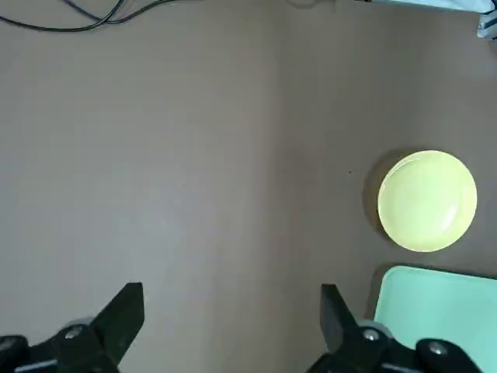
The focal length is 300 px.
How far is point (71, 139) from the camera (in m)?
0.521
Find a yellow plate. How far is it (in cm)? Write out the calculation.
Pixel: (427, 196)
Opposite edges: (427, 151), (427, 251)
Size in the image = 251 - 151 = 100 px
True size: about 18.4 cm
Depth = focal length * true size / size in the image = 300 * 18.4 / 100 = 55.2 cm
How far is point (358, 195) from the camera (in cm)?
55.2
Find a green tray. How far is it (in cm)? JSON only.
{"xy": [423, 303], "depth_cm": 57.4}
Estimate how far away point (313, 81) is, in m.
0.530
